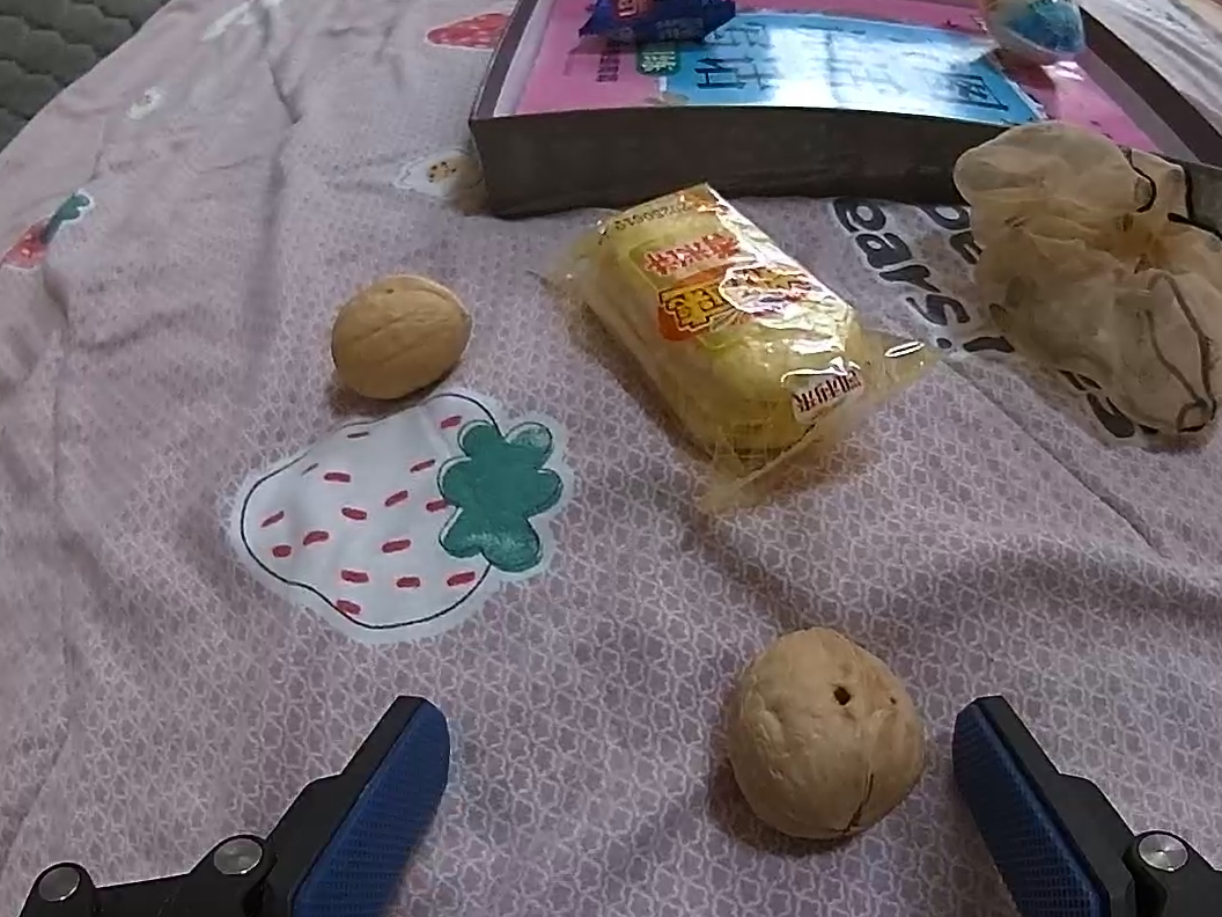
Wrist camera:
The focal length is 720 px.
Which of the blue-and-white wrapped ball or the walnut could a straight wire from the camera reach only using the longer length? the blue-and-white wrapped ball
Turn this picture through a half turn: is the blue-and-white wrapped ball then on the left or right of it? left
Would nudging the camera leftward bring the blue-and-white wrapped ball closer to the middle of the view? no
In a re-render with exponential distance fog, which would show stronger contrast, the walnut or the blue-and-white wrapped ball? the walnut
